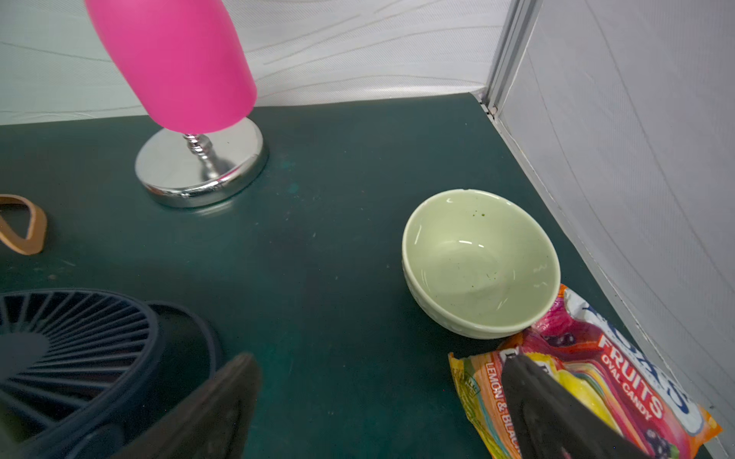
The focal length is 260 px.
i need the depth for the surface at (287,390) 19.9cm
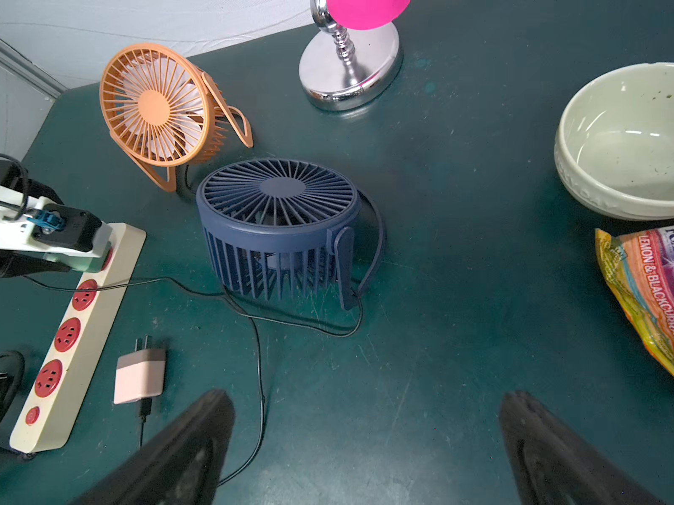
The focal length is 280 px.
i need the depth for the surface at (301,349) 29.0cm
